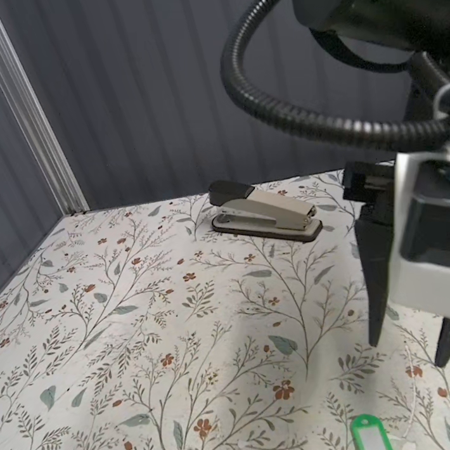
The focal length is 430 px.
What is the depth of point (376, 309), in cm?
24.9
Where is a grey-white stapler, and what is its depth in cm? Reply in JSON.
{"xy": [256, 213], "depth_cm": 55.5}
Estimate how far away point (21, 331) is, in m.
0.566
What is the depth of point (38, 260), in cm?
71.6
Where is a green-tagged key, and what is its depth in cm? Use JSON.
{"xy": [370, 438], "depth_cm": 31.0}
